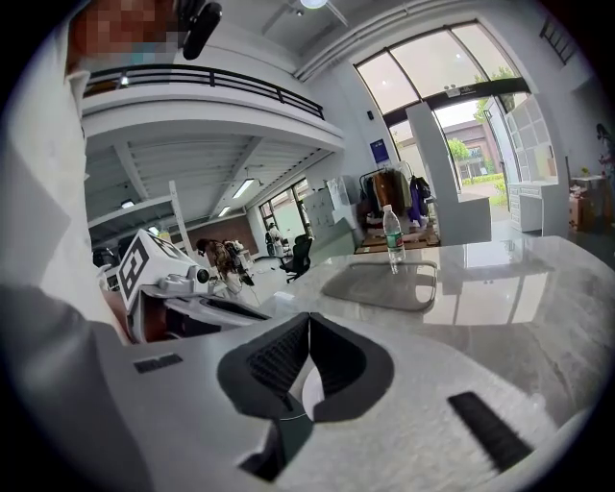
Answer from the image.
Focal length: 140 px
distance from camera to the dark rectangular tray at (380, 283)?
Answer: Around 43 centimeters.
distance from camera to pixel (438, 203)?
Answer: Around 121 centimeters.
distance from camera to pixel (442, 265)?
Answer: Around 37 centimeters.
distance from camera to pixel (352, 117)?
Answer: Around 255 centimeters.
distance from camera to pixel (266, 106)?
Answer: Around 150 centimeters.
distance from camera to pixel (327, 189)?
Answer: Around 315 centimeters.
